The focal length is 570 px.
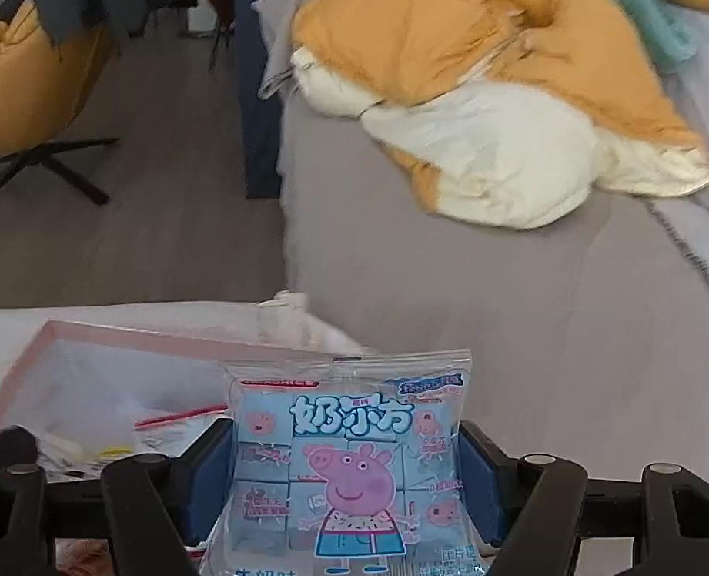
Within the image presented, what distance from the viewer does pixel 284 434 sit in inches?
5.03

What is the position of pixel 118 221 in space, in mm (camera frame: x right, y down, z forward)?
(-668, -191, 1531)

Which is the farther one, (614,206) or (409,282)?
(614,206)

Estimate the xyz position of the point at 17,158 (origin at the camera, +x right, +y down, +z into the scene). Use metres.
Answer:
(-1.149, -0.448, 1.686)

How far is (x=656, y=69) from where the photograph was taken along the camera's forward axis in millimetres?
753

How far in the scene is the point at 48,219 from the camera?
1539 millimetres

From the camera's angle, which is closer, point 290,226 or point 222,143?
point 290,226

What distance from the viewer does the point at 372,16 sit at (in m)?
0.819

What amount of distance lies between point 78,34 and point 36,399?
44.26 inches

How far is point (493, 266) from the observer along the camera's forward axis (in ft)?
1.953

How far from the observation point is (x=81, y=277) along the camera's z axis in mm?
1329

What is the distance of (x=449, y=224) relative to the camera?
656mm

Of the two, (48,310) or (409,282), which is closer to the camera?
(48,310)

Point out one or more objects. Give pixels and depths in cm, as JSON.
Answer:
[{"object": "bed", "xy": [566, 316], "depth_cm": 53.9}, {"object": "pink-rimmed box", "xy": [27, 362], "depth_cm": 28.4}]

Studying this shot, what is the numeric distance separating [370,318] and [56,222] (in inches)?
52.72

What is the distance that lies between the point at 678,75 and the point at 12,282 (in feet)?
5.052

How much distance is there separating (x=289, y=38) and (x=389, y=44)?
1.287 feet

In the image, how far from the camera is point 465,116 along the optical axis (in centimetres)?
69.1
